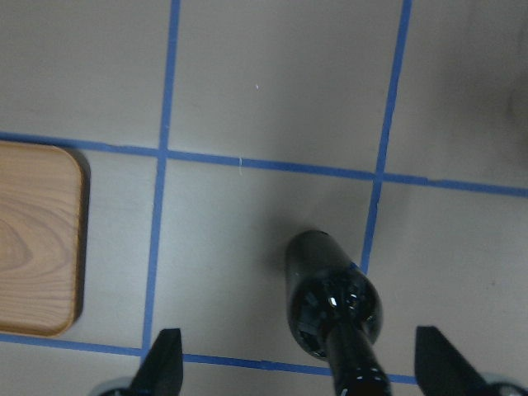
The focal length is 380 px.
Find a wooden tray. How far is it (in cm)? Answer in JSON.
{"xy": [43, 181], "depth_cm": 42.9}
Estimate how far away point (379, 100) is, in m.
0.417
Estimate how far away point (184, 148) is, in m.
0.425
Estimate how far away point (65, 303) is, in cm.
44.7
